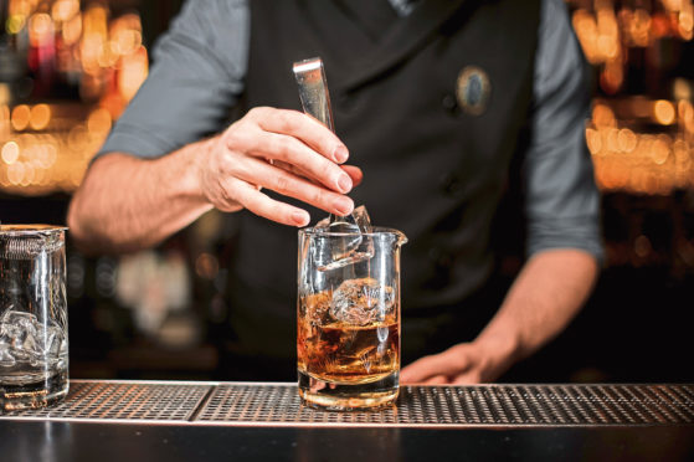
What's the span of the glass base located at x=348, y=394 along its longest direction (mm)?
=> Around 88 mm
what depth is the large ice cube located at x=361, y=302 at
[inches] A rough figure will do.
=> Around 40 in
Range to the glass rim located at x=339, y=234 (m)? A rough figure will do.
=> Around 1.00 m
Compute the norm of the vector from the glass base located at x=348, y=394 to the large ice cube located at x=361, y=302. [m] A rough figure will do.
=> Around 0.08 m
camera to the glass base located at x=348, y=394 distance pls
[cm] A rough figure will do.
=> Around 103 cm
